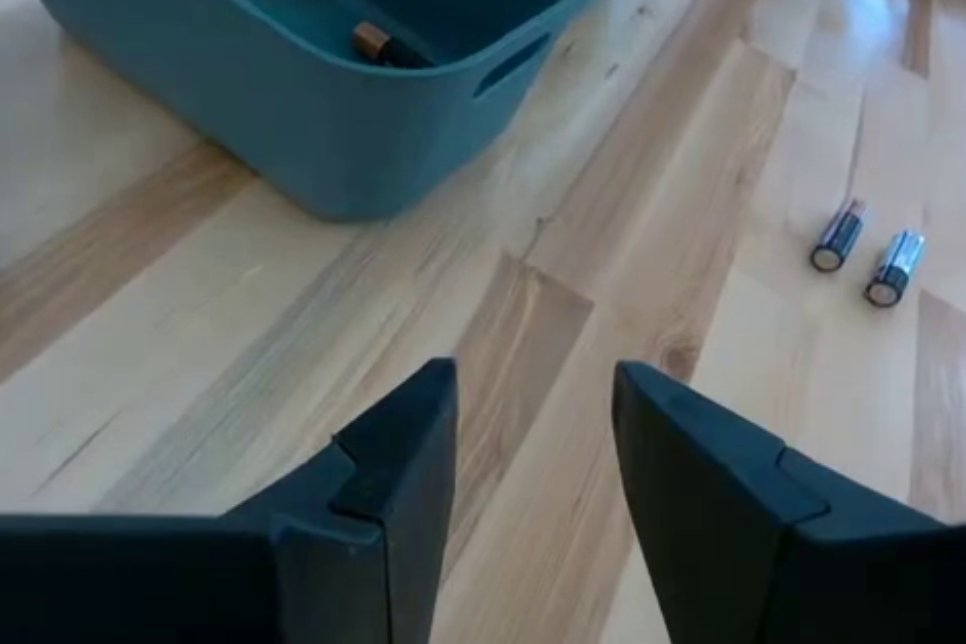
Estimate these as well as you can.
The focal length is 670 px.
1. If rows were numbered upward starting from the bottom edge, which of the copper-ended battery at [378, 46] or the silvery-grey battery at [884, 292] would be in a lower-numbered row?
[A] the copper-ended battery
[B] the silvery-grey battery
[B]
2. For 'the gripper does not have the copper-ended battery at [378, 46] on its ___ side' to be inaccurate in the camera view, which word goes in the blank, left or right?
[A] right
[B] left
[B]
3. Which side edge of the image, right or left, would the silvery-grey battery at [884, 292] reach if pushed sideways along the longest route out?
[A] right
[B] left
[B]
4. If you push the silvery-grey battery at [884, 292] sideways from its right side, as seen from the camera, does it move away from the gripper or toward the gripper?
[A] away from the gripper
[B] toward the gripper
[B]
